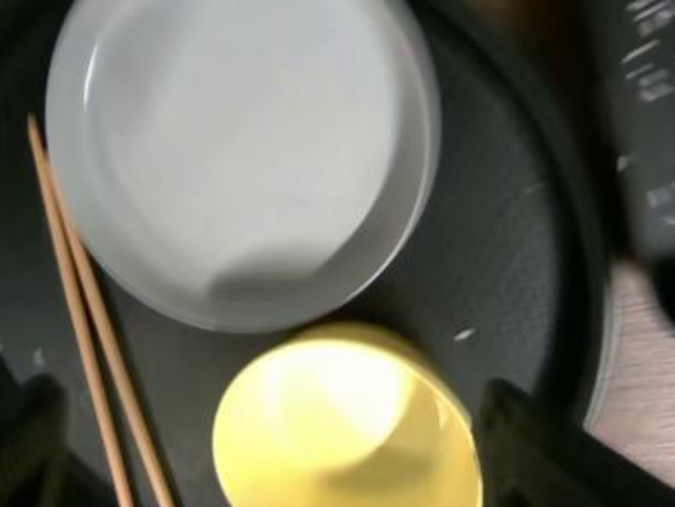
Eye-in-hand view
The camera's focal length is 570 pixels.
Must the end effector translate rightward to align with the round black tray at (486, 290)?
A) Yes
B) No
A)

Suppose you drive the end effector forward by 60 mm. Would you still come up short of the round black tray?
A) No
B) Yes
B)

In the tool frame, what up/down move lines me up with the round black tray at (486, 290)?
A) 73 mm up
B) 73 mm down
B)

